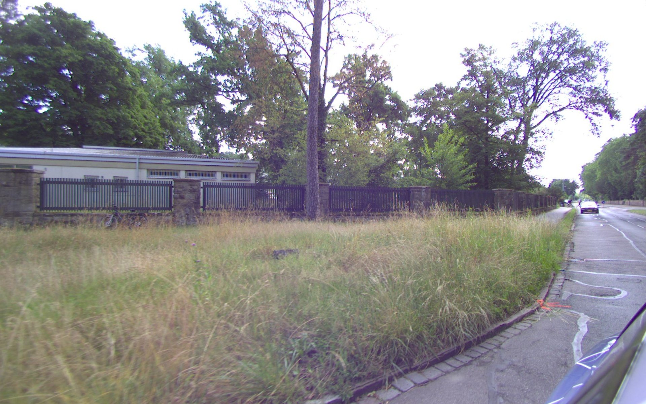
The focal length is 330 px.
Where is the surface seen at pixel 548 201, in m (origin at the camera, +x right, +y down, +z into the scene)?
(30.70, 0.45, 44.57)

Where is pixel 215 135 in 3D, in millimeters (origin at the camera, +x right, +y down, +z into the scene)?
(-7730, -4482, 24963)

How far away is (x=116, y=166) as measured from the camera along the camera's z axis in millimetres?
21604

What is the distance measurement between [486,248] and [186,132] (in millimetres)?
52024

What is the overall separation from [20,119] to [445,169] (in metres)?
33.2

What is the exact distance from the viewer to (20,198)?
12803mm

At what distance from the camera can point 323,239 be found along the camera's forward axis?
26.0ft

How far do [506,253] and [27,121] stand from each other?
3565 centimetres

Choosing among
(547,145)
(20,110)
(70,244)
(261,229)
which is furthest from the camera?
(547,145)

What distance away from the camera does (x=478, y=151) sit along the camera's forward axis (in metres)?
31.2

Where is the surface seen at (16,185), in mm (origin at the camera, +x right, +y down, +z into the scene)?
(-11551, -475, 12759)

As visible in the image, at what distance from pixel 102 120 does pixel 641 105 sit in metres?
49.9

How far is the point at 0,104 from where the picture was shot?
27211 mm

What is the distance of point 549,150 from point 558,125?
3.37 metres

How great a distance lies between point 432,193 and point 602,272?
11.3m

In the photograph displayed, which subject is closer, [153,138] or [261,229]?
[261,229]

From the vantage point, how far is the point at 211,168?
2340cm

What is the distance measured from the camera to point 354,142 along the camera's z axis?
785 inches

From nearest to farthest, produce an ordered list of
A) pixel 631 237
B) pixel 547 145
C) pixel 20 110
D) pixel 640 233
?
pixel 631 237
pixel 640 233
pixel 20 110
pixel 547 145

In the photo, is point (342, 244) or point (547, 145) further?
point (547, 145)

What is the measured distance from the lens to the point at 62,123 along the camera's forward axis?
28.6 meters

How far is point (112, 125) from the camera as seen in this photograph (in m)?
32.5

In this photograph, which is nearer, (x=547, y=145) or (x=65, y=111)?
(x=65, y=111)
